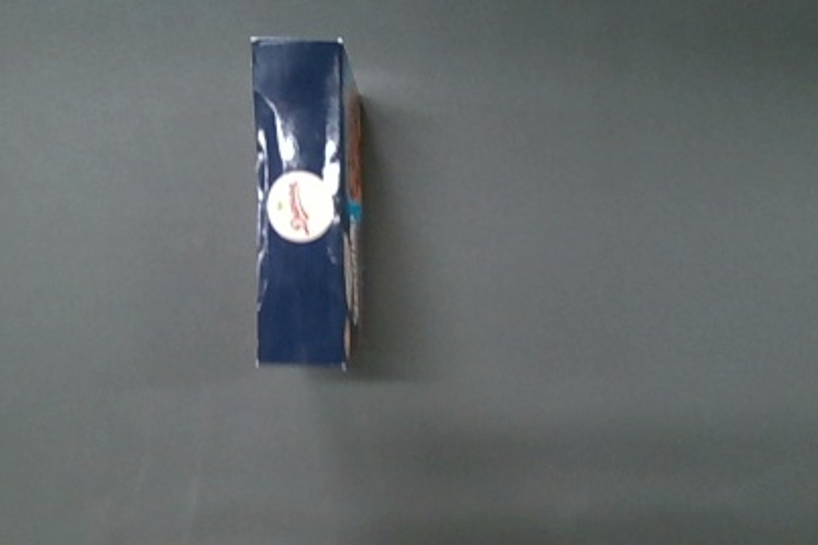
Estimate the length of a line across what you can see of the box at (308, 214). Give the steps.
Real size ≈ 14.9 cm
Edge pixels: (306, 40), (311, 362)
Apparent size = √((311 - 306)² + (362 - 40)²) = 322 px
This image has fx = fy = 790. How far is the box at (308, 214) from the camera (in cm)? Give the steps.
Depth = focal length · real size / apparent size = 790 · 14.9 / 322 = 36.6 cm
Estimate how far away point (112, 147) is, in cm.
48.6
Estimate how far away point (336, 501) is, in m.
0.510
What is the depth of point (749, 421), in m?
0.504
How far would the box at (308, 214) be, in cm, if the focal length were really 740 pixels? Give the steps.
Depth = focal length · real size / apparent size = 740 · 14.9 / 322 = 34.2 cm
